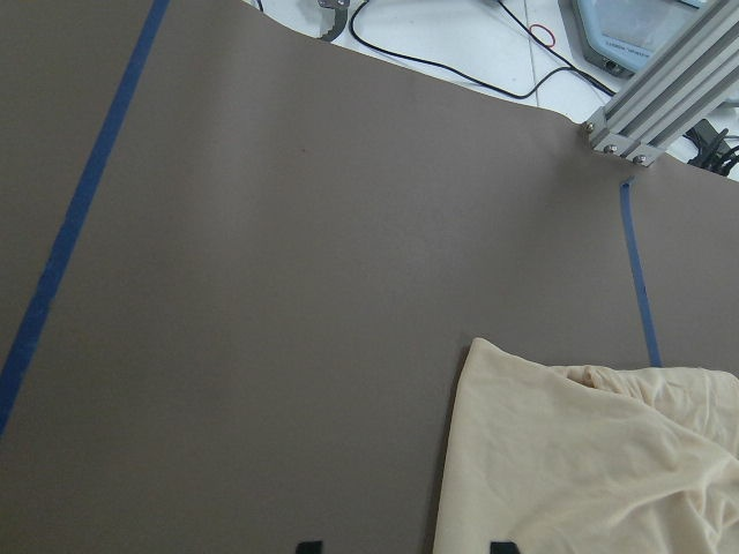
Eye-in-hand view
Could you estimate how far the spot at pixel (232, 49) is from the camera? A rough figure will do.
39 cm.
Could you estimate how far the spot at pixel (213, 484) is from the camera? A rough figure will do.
26 cm.
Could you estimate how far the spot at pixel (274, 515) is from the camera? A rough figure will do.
26 cm.
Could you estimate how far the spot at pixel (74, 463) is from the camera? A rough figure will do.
25 cm.
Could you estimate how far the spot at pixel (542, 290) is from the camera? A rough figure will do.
39 cm.
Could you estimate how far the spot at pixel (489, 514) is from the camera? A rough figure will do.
30 cm.
